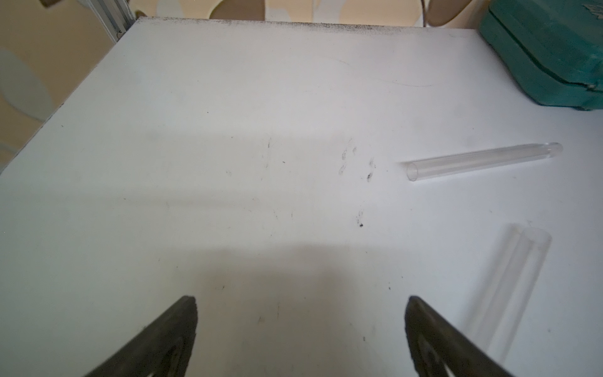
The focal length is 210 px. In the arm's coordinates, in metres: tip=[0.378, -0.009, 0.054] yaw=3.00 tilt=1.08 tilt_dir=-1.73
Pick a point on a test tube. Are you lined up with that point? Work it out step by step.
Test tube: at (428, 168)
Going straight down, the gripper lands at: (297, 318)
Gap right in the picture: about 0.117 m
Gap up in the picture: about 0.110 m
Picture right, in the arm's axes = (cos(yaw), sin(yaw)) = (cos(3.00), sin(3.00)) = (-0.990, 0.141)
Picture up, in the arm's axes = (-sin(yaw), cos(yaw)) = (-0.141, -0.990)
Move = gap right * picture right + gap up * picture up = 0.117 * (-0.990, 0.141) + 0.110 * (-0.141, -0.990) = (-0.131, -0.092) m
New position = tip + move = (0.378, -0.009) + (-0.131, -0.092) = (0.247, -0.101) m
Length of the move = sqrt((-0.131)^2 + (-0.092)^2) = 0.160 m
Lined up (within 0.02 m)? 0.160 >= 0.02, so no
